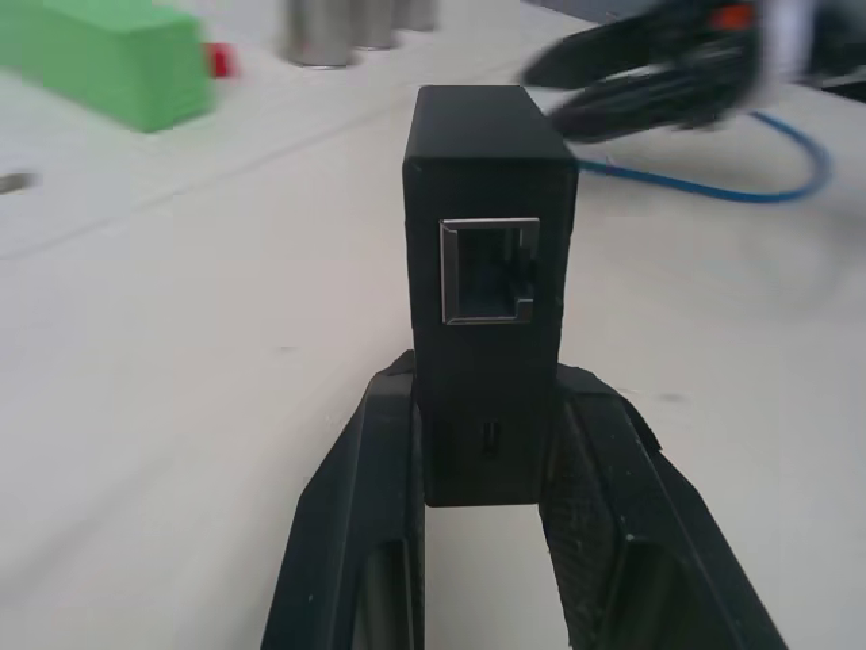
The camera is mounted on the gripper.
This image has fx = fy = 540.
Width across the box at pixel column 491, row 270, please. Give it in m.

~0.021 meters.

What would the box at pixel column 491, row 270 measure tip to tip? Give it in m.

~0.074 meters.

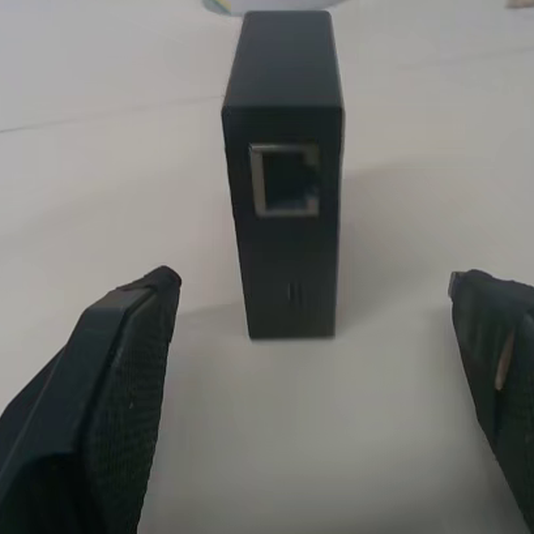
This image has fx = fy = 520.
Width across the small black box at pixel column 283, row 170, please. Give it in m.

~0.019 meters.

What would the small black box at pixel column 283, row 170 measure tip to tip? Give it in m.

~0.069 meters.

